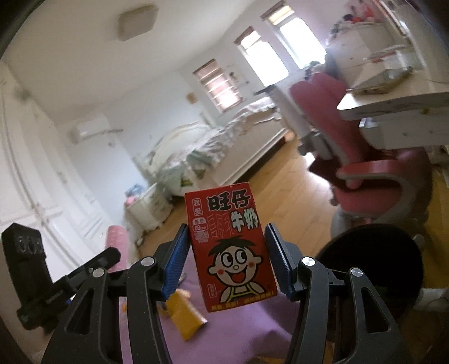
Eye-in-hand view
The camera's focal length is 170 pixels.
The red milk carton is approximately 4.7 centimetres in width.
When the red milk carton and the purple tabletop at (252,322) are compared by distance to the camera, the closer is the red milk carton.
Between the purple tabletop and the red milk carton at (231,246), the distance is 22.1 centimetres.
